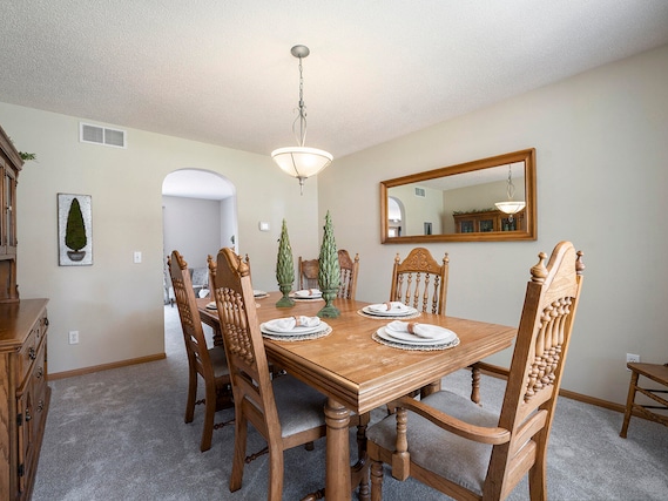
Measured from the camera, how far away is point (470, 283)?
3093 mm

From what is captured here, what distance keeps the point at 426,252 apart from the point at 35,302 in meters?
2.78

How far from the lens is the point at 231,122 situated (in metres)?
3.17

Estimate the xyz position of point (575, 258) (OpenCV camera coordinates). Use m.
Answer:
(0.77, 0.03, 1.06)

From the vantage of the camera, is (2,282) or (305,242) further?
(305,242)

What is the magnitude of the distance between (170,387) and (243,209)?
217 cm

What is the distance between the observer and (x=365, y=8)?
1739 millimetres

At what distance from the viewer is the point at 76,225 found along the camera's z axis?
2.97 m

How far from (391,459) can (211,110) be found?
296cm

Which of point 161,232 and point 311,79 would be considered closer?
point 311,79

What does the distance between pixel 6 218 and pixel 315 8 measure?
236 centimetres

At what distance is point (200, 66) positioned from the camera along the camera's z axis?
2213 mm

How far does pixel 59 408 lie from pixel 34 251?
143 cm

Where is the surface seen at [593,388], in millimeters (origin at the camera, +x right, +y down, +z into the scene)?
(1877, 1004, 2418)

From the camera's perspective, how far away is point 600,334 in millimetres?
2397

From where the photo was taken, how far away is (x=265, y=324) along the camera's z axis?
1496 millimetres

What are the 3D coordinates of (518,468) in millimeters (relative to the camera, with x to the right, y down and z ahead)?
(586, 696, 1057)

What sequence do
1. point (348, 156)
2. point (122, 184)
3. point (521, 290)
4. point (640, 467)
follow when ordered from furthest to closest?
point (348, 156) > point (122, 184) > point (521, 290) > point (640, 467)

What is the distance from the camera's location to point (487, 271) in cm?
297

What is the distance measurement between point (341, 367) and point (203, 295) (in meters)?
5.52

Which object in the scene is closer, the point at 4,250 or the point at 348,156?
the point at 4,250

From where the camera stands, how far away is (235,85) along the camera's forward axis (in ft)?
8.10

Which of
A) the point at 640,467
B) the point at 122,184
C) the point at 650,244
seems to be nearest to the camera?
the point at 640,467
